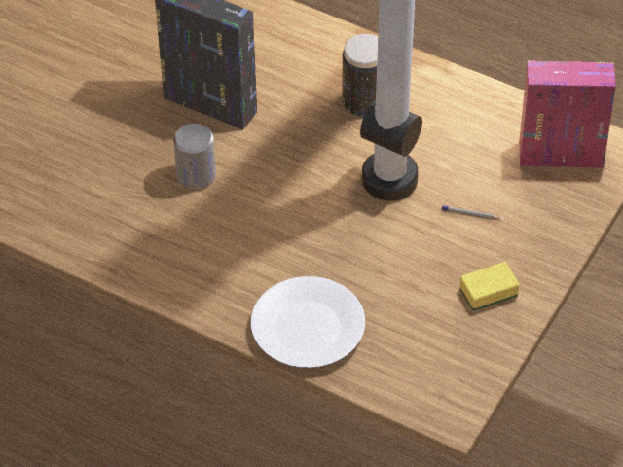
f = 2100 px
**Estimate the real-world distance between the pencil at pixel 470,212 and the point at 465,149. In m, please. Format: JSON**
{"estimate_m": 0.16}

**Camera-to-pencil at pixel 470,212 range? In m, please. Format: JSON**
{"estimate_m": 3.88}

**The jar at pixel 359,73 is how far from the can at pixel 195,156? In m, please. Format: JSON**
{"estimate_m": 0.36}

